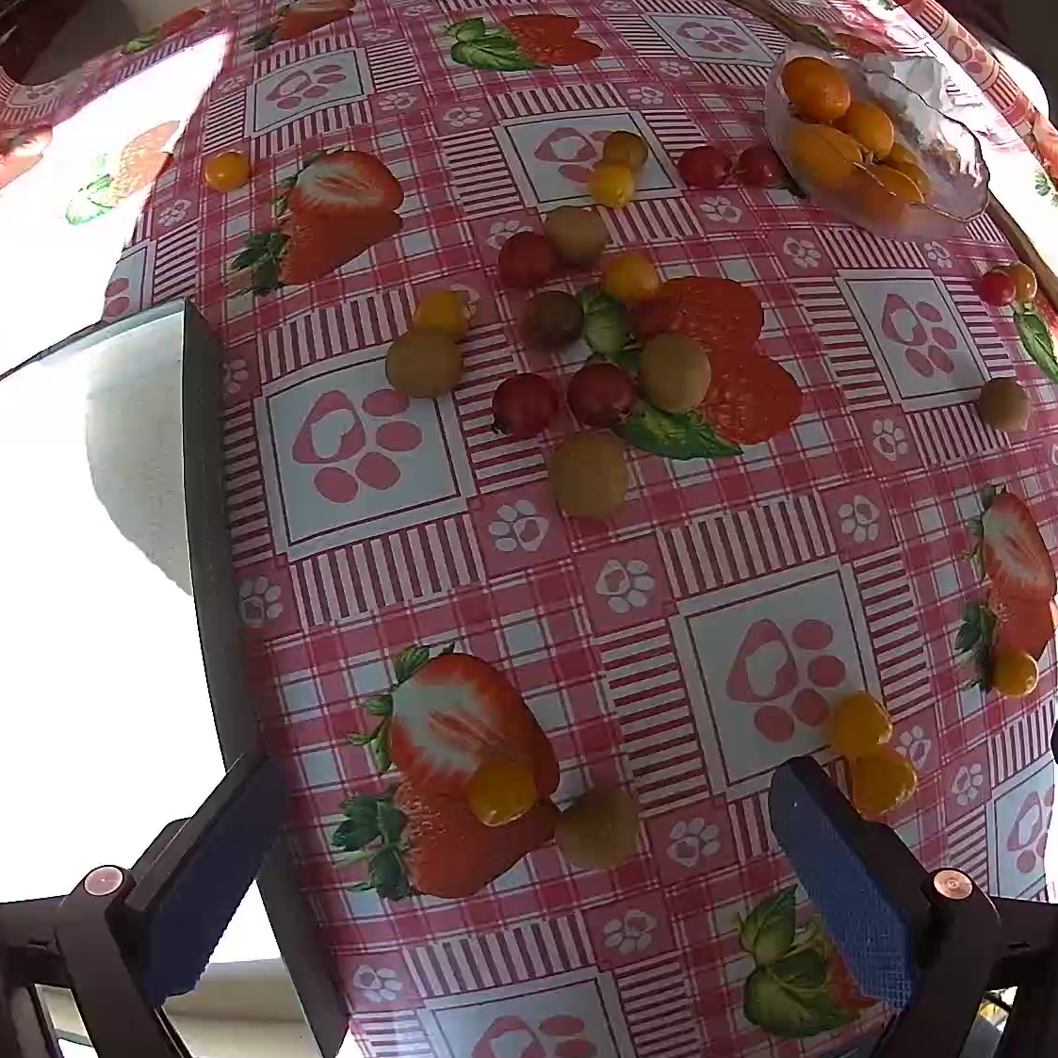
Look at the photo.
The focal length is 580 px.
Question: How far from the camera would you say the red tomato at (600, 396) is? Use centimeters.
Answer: 18.6 cm

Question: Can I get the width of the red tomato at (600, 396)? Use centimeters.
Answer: 2.3 cm

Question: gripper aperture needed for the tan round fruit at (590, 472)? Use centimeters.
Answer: 2.6 cm

